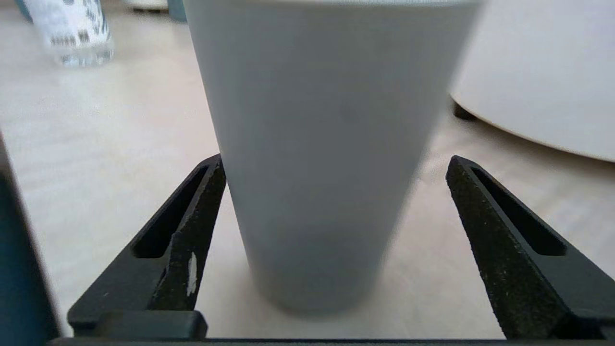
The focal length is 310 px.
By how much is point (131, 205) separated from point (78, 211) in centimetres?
2.7

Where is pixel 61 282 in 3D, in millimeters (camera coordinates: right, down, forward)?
(-106, 45, 134)

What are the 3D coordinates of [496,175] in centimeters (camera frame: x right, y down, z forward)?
(12.7, -0.2, 20.7)

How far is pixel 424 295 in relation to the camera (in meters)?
0.13

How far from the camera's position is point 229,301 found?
0.13 metres

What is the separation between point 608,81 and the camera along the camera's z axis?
18.1 cm

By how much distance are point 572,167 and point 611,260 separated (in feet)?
0.30

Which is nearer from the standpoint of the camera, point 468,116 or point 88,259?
point 88,259

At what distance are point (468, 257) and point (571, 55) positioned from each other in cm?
14.9

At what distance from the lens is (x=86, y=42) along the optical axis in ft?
1.20

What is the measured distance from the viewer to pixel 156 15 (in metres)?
0.67

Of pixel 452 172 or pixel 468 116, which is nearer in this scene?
pixel 452 172

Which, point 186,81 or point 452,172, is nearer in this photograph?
point 452,172

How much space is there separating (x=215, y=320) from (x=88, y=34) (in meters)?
0.40

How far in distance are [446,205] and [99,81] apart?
1.231 ft

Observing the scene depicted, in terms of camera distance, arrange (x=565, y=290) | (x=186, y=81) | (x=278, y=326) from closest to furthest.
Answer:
(x=565, y=290) < (x=278, y=326) < (x=186, y=81)

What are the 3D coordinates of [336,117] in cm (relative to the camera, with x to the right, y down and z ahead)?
(0.7, -1.3, 6.7)

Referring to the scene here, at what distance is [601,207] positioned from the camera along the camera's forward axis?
181mm

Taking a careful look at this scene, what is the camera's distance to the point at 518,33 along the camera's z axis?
212mm

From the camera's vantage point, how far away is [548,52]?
19.9 cm

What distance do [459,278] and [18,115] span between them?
361 mm

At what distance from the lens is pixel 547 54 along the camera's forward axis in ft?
0.65

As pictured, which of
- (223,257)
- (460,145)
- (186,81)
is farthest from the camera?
(186,81)
